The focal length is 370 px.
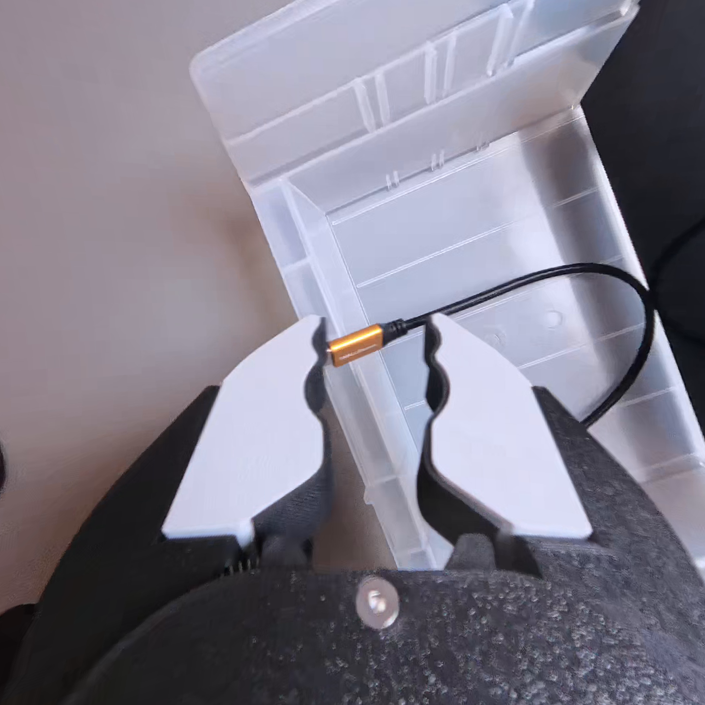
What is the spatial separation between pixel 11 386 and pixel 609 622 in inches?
12.01

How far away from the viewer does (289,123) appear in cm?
11.4

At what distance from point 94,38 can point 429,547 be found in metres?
0.303

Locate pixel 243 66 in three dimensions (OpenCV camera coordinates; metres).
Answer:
(-0.027, -0.072, 0.093)

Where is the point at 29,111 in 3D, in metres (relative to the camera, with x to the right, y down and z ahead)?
(-0.177, -0.134, 0.215)

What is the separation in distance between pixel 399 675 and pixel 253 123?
0.426 ft

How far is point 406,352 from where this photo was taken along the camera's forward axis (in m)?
0.192

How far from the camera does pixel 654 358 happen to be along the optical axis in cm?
16.9

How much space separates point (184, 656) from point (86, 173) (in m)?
0.249

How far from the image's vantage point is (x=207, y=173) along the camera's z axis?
0.202 meters

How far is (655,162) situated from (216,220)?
20.1 cm

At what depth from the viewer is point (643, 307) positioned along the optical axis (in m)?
0.168

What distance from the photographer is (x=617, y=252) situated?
0.168 metres

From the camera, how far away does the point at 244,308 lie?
0.207 m

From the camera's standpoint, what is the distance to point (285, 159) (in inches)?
5.18

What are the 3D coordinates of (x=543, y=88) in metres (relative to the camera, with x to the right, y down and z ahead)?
(0.076, -0.104, 0.138)

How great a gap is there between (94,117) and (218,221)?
0.089m

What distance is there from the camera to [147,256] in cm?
21.3
